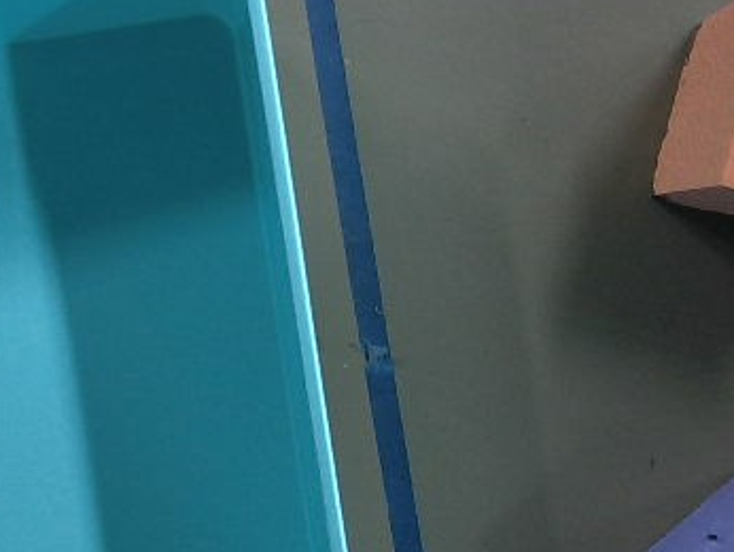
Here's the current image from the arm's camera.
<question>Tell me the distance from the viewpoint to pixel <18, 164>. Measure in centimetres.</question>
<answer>33.3cm</answer>
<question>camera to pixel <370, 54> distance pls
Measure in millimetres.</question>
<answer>342mm</answer>
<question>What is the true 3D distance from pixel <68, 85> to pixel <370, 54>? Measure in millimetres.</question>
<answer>105mm</answer>
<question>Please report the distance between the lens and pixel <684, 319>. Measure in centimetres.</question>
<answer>35.4cm</answer>
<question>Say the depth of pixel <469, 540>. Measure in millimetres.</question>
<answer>353mm</answer>
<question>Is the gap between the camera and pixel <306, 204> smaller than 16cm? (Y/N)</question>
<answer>N</answer>
